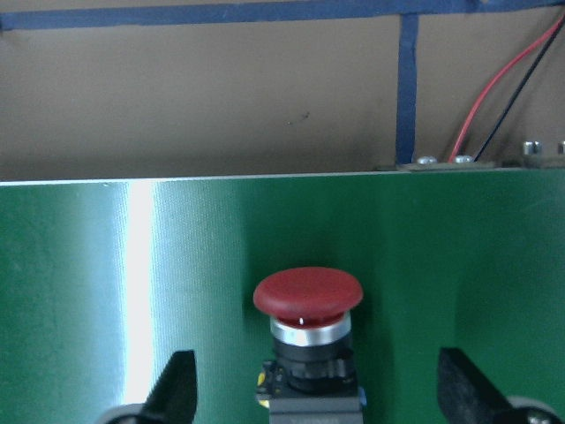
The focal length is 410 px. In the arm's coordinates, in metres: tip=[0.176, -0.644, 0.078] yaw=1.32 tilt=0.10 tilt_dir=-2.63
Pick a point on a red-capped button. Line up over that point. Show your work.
Red-capped button: pixel (311, 296)
Where the gripper would land: (314, 359)
Gap right in the image ≈ 0.000 m
Gap up in the image ≈ 0.027 m
Image right, in the arm's axes = (cos(yaw), sin(yaw)) = (cos(1.32), sin(1.32)) = (0.248, 0.969)
Image up, in the arm's axes = (-sin(yaw), cos(yaw)) = (-0.969, 0.248)
Move = gap right × image right + gap up × image up = 0.000 × (0.248, 0.969) + 0.027 × (-0.969, 0.248) = (-0.026, 0.007) m
Goal = tip + move = (0.176, -0.644) + (-0.026, 0.007) = (0.150, -0.637) m
Length of the move = √((-0.026)² + 0.007²) = 0.027 m
Lined up before moving (within 0.02 m)? 0.027 ≥ 0.02, so no
